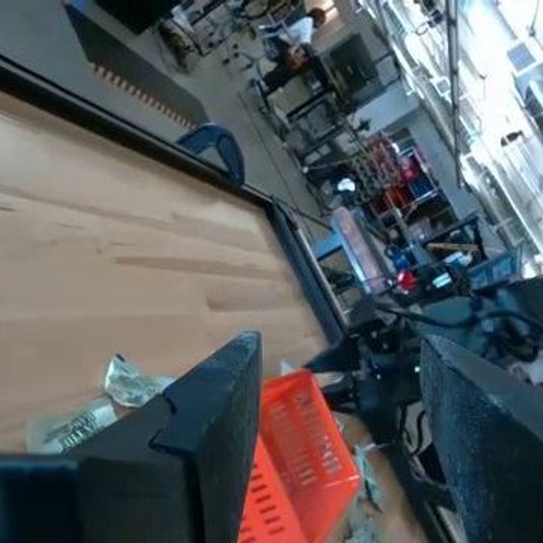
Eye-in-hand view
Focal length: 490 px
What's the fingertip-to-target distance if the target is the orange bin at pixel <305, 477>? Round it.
Distance is 15 in.

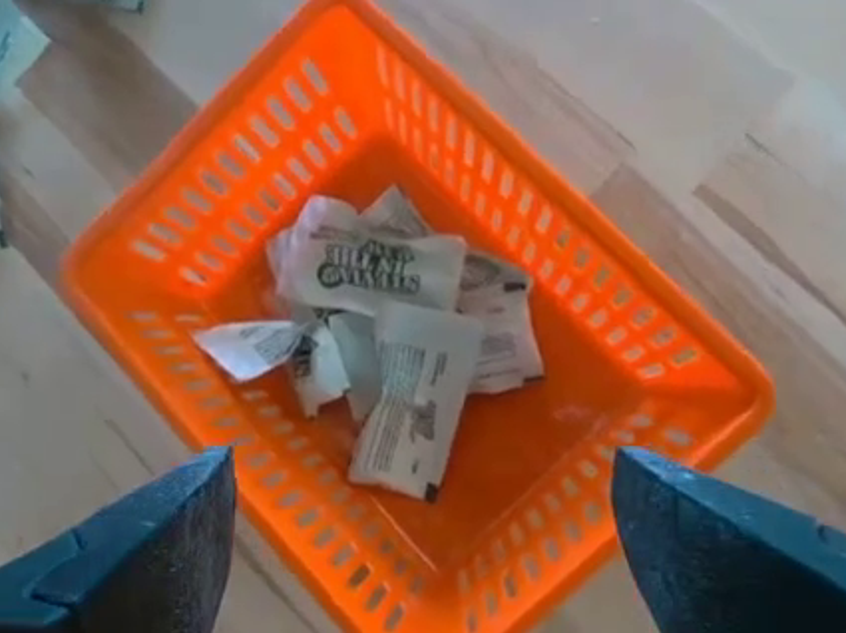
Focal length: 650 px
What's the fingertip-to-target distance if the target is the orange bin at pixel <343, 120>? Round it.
Distance is 6 in.

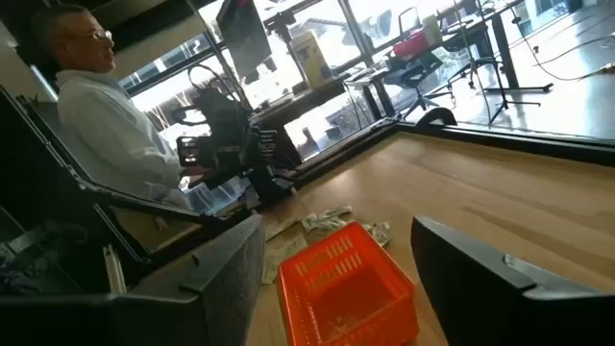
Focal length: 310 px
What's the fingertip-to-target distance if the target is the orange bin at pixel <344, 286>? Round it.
Distance is 11 in.

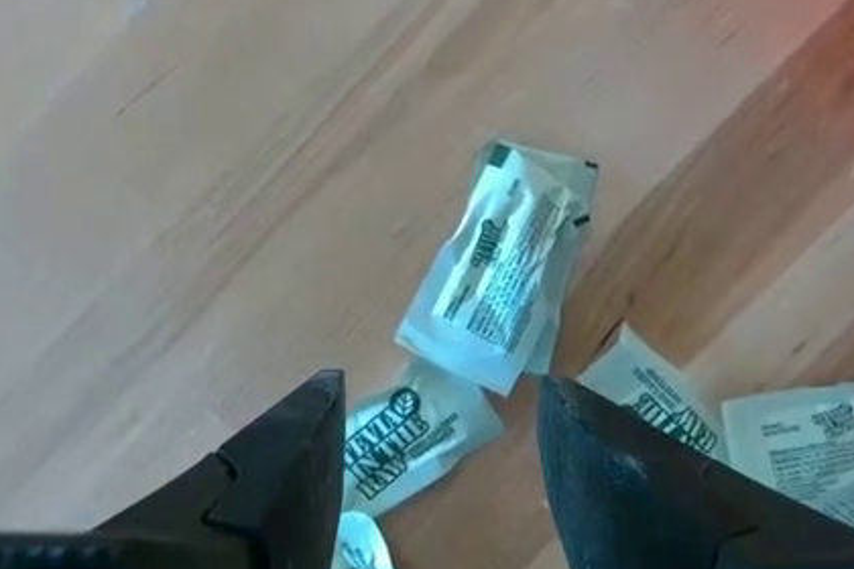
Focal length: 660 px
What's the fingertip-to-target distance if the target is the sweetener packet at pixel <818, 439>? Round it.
Distance is 5 in.

